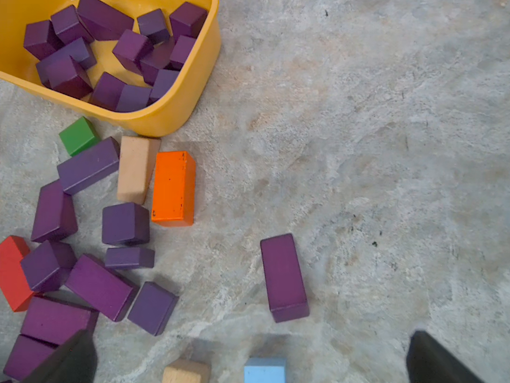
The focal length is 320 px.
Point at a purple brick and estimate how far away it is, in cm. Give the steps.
Pixel: (110, 293)
Opposite edges: (73, 269), (129, 306)
Span in the image = √((129 − 73)² + (306 − 269)²) = 67 px
Real span ≈ 6.3 cm
Distance = focal length × real span / span in the image = 320 × 6.3 / 67 = 30.1 cm
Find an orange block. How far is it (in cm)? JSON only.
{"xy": [176, 167], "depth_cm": 29.9}
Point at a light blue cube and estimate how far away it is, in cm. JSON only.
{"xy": [264, 370], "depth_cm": 24.3}
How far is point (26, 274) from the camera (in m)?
0.29
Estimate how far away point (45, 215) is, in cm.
31.5
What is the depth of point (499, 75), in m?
0.33
